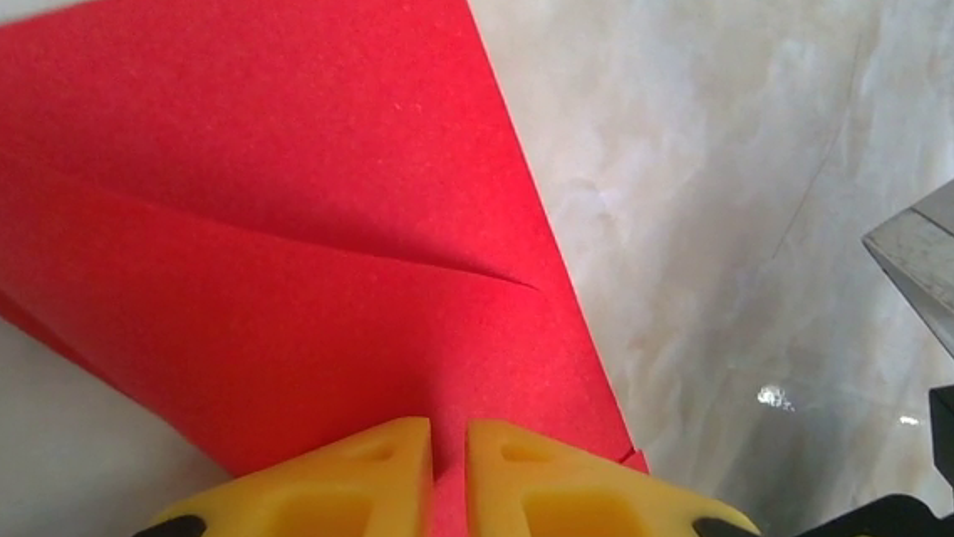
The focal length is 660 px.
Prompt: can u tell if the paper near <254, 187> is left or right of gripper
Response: Left.

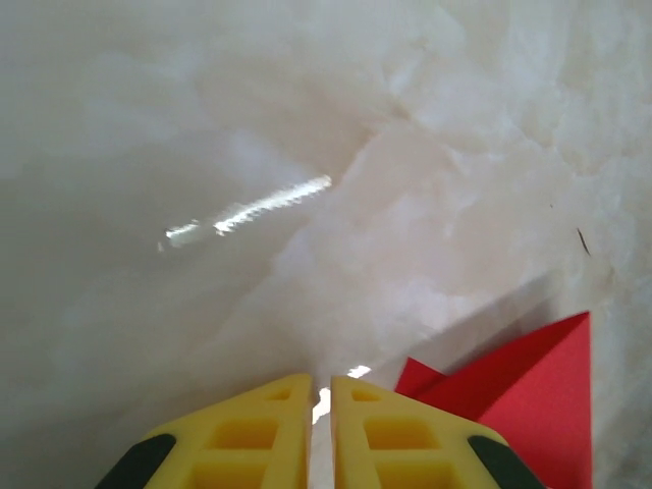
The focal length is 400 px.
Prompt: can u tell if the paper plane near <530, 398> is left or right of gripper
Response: Right.

